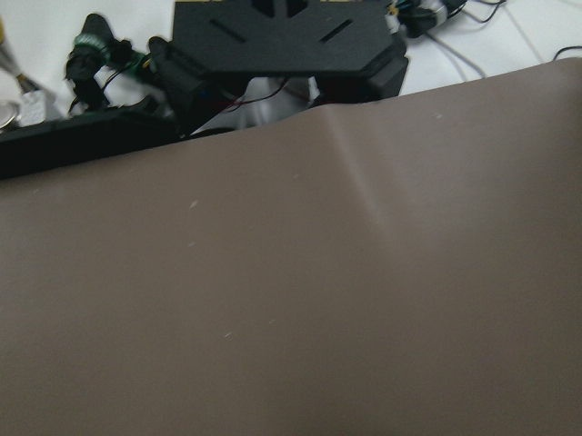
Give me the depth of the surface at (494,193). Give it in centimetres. About 41.0 cm.
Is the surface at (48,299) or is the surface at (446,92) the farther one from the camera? The surface at (446,92) is farther.
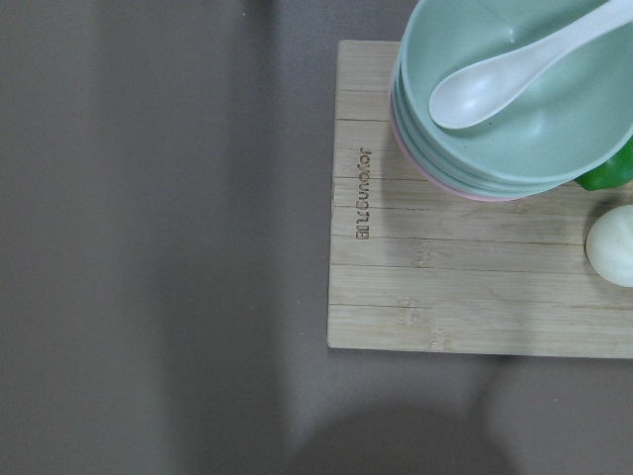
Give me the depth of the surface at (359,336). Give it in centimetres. About 35.4 cm.
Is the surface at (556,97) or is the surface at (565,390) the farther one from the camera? The surface at (565,390) is farther.
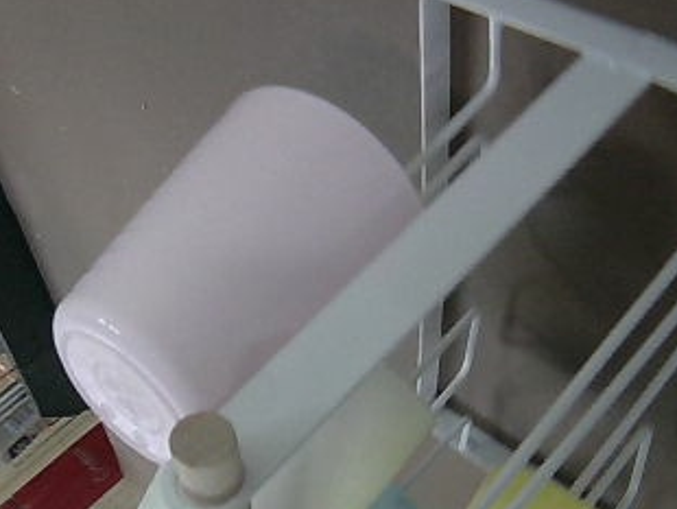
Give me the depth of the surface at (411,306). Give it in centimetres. About 22.8 cm.
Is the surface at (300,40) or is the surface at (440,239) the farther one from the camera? The surface at (300,40) is farther.
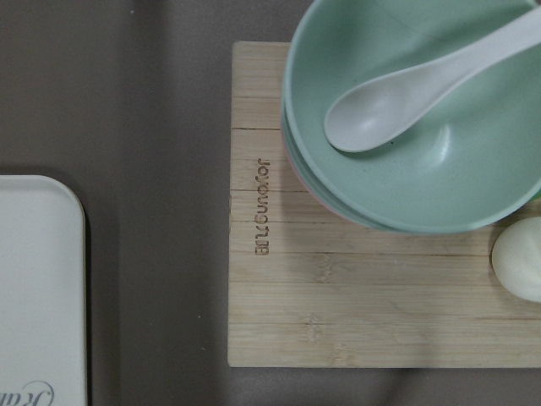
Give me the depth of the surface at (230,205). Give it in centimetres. About 29.1 cm.
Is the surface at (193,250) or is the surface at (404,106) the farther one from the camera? The surface at (193,250) is farther.
